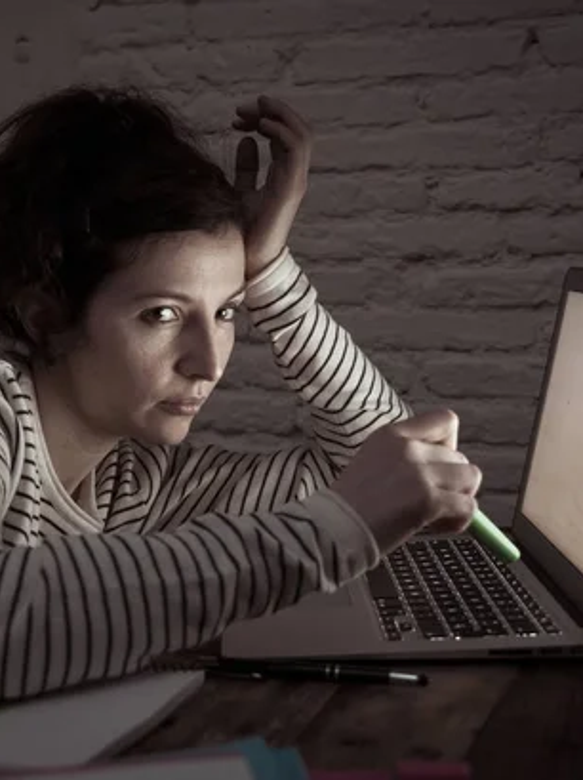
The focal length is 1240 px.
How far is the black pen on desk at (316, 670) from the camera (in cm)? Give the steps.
Edge pixels: (207, 667), (426, 676)
True span ≈ 15.7 cm
Span in the image = √((426 - 207)² + (676 - 667)²) = 219 px
Distance = focal length · true span / span in the image = 1240 · 15.7 / 219 = 88.9 cm
